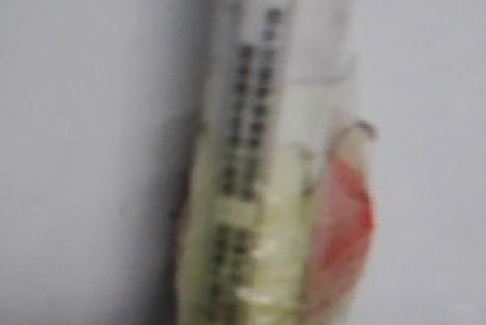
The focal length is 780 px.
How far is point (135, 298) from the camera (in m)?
0.118
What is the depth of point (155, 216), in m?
0.112
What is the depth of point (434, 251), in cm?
13.2
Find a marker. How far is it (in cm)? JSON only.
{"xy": [279, 67], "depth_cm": 8.7}
